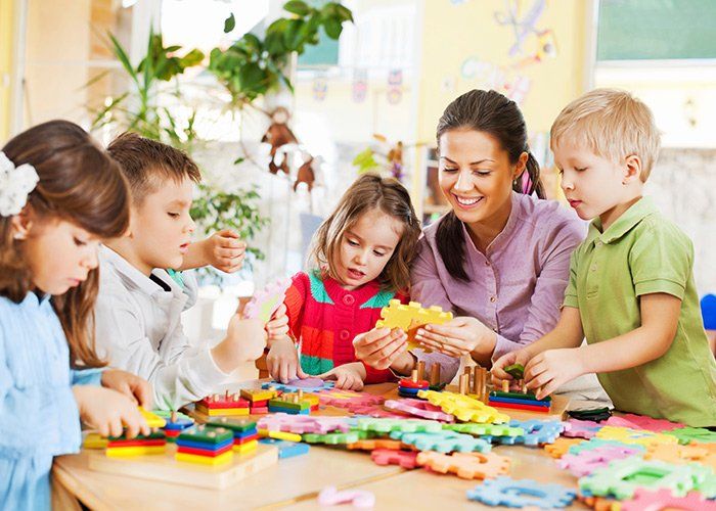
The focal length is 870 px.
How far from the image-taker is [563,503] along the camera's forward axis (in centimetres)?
113

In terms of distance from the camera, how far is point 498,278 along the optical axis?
2.16m

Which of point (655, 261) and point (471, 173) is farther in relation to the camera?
point (471, 173)

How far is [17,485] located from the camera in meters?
1.21

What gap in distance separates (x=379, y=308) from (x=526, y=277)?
38 centimetres

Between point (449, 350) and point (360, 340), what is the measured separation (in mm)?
184

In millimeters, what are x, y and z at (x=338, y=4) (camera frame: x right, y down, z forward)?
(-119, -1494, 5156)

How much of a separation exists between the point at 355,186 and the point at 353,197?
71 millimetres

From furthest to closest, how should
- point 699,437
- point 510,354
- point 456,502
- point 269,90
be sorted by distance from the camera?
1. point 269,90
2. point 510,354
3. point 699,437
4. point 456,502

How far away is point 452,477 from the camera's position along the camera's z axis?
1.24 m

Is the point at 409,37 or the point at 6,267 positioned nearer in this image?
the point at 6,267

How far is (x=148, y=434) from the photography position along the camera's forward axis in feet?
4.12

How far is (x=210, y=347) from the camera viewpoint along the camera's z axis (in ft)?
5.01

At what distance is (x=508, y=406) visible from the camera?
1.70 meters

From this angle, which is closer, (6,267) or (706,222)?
(6,267)

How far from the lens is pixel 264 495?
1.12 metres

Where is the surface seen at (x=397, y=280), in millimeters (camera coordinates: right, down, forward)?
(101, 64, 2221)

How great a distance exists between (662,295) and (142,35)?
16.2 feet

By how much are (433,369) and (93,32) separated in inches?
193

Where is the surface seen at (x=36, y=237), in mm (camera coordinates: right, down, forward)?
(-457, -25, 1230)

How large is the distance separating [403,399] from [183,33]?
14.7ft

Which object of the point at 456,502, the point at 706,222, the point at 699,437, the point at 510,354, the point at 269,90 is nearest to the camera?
the point at 456,502

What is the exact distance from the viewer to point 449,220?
2.24 metres
